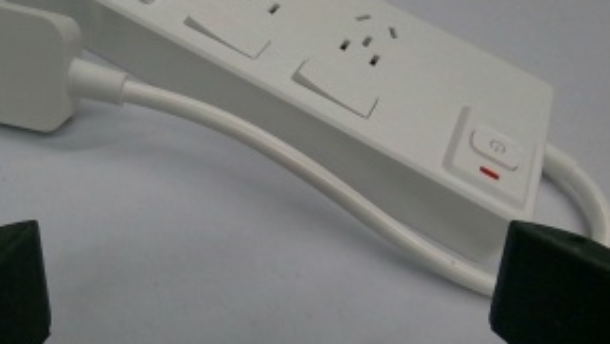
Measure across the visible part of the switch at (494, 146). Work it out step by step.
Physical size ≈ 1.8 cm
Edges: (472, 134), (518, 160)
Size in pixels = sqrt((518 - 472)^2 + (160 - 134)^2) = 53 px
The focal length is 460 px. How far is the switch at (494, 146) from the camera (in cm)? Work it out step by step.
Depth = focal length * physical size / size in pixels = 460 * 1.8 / 53 = 15.6 cm
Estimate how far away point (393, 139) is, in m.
0.15
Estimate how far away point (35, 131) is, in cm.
15.7
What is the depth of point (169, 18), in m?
0.16
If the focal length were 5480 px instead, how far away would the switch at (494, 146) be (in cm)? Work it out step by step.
Depth = focal length * physical size / size in pixels = 5480 * 1.8 / 53 = 186.1 cm
